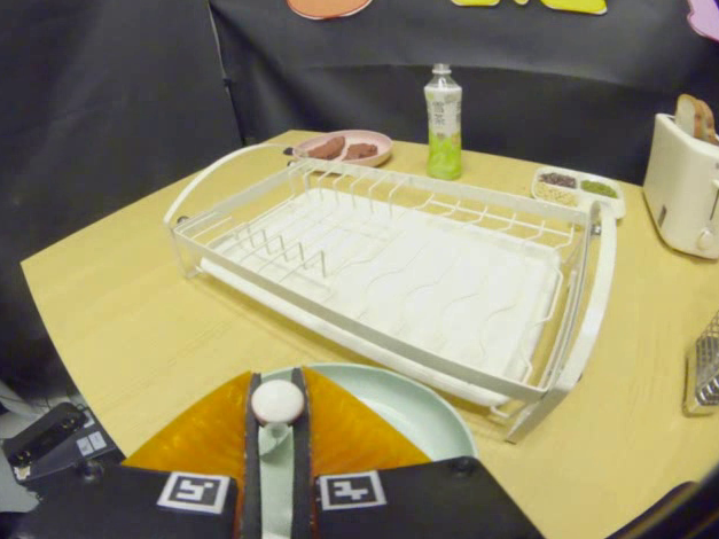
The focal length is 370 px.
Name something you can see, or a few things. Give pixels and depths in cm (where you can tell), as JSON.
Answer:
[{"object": "table", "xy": [131, 325], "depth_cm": 31.4}, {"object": "plate", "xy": [405, 409], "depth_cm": 23.7}, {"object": "spoon", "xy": [276, 403]}]

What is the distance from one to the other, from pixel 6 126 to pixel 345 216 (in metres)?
0.789

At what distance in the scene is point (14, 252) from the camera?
0.600m

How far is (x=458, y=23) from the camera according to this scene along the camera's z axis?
604 millimetres

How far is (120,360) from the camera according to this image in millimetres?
272

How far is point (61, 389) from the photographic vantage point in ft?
2.710

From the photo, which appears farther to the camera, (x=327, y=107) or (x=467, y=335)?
(x=327, y=107)

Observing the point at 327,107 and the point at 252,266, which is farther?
the point at 327,107

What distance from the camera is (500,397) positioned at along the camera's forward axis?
8.96 inches

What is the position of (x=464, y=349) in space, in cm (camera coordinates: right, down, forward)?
(9.0, 7.6, 29.3)

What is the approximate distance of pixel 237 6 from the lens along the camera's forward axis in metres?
0.773

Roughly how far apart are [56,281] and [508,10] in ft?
3.214

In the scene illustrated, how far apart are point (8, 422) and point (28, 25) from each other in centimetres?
133.6

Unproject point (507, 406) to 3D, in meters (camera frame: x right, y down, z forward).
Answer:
(0.115, 0.118, 0.242)

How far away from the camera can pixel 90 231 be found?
48.9cm

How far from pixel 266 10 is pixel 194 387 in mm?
1060

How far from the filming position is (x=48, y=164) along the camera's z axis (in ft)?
1.970
